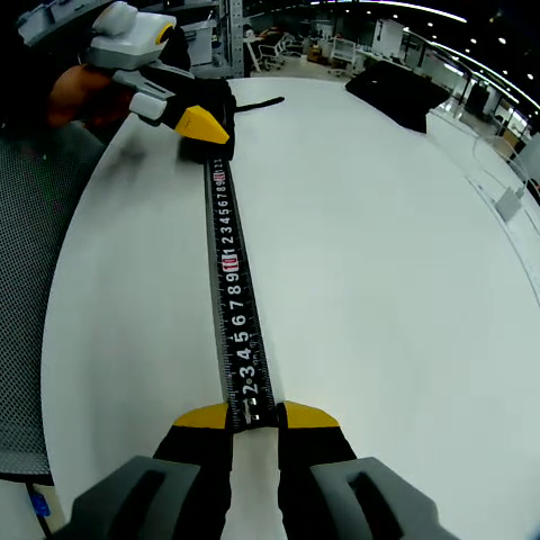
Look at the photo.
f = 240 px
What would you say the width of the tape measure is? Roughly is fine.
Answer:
1 inch
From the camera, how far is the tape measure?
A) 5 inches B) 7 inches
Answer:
A) 5 inches
